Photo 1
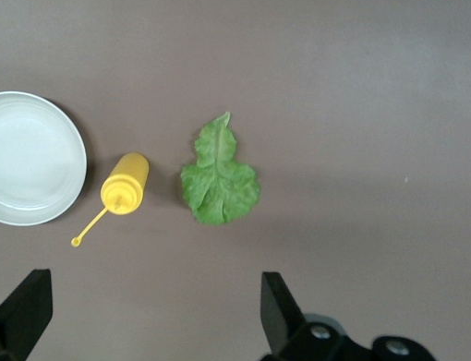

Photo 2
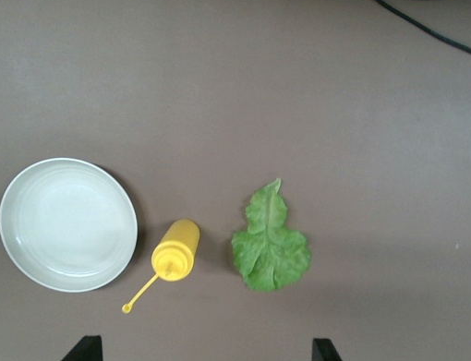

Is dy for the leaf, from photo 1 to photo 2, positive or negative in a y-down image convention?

positive

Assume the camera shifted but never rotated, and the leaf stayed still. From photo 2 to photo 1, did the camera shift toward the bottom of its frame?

yes

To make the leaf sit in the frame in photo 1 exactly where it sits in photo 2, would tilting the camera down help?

no

